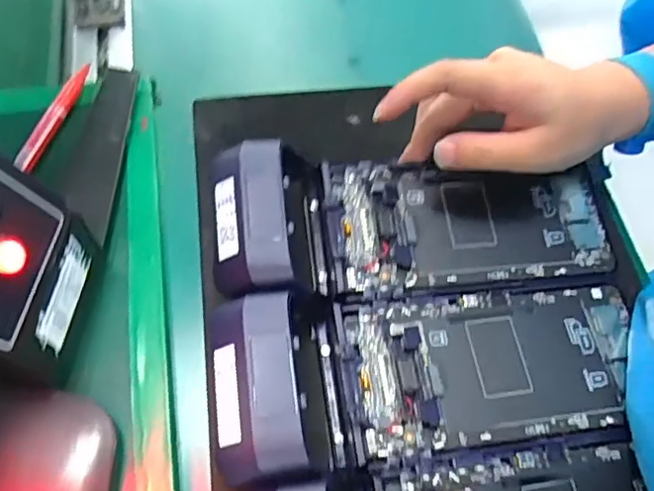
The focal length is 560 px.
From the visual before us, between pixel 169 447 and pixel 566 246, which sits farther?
pixel 566 246

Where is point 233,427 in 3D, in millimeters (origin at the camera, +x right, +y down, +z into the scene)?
(-38, 74, 229)

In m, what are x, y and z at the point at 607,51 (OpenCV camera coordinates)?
(1.038, -0.717, 2.082)

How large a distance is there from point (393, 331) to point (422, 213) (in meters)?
0.073

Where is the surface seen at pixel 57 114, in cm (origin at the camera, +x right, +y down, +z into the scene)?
(-16.2, -7.9, 33.8)

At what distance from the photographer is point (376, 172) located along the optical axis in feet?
1.066

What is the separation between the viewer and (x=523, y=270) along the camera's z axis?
311 millimetres

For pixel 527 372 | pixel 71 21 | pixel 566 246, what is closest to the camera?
pixel 527 372

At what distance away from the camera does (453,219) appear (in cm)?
32.0

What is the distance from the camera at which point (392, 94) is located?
27.3 centimetres

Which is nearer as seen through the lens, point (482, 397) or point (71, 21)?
point (482, 397)

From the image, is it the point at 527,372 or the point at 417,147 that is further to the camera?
the point at 417,147

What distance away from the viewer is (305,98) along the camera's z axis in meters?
0.373

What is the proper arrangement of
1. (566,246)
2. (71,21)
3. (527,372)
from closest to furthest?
(527,372) < (566,246) < (71,21)

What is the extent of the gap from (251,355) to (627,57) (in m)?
0.265

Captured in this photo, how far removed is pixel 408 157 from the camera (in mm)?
326

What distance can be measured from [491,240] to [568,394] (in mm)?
90

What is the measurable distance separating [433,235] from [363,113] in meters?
0.105

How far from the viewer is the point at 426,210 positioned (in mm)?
320

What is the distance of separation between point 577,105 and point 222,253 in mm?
187

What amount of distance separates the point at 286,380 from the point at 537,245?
167mm

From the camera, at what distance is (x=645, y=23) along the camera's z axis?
1.164 feet

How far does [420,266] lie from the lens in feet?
0.997
